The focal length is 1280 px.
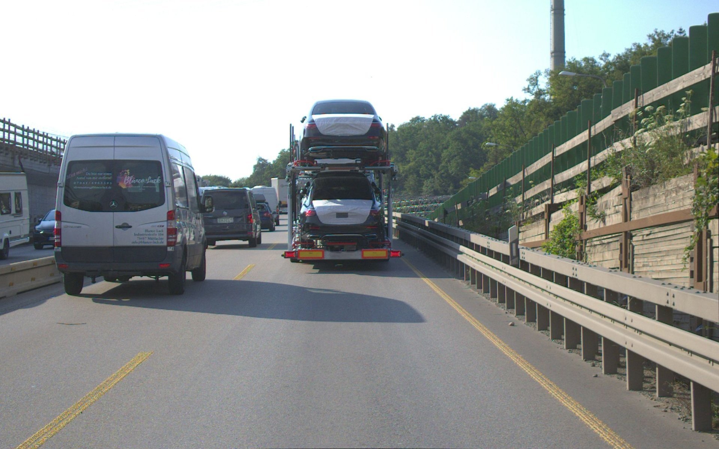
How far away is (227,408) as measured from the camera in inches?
385

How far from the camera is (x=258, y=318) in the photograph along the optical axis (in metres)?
17.2

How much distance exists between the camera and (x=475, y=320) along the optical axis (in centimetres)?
1713

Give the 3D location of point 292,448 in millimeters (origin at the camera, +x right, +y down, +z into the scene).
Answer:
(-411, 1447, 8177)

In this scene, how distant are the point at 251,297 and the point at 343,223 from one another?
21.5 feet

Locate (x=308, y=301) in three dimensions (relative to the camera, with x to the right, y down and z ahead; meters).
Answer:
(-0.77, 1.26, 19.98)

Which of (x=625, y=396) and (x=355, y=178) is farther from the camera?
(x=355, y=178)

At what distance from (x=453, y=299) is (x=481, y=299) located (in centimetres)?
54

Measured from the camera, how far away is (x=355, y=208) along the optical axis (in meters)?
27.0

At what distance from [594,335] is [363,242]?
641 inches

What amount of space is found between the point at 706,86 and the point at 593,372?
317cm

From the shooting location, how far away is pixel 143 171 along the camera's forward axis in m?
19.6

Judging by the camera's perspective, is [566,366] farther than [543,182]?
No

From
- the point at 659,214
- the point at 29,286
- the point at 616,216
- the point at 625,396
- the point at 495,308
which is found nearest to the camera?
the point at 625,396

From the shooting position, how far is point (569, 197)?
68.0ft

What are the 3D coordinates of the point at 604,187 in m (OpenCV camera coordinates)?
(3.45, -0.45, 17.87)

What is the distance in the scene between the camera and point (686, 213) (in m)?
12.4

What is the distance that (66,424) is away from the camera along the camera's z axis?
8956mm

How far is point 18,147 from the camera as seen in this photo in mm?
62518

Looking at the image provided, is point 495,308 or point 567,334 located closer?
point 567,334

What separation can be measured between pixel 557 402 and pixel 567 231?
27.8 ft

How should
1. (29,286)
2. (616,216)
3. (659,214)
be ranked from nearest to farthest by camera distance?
1. (659,214)
2. (616,216)
3. (29,286)

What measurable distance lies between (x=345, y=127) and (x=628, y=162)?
12.1m
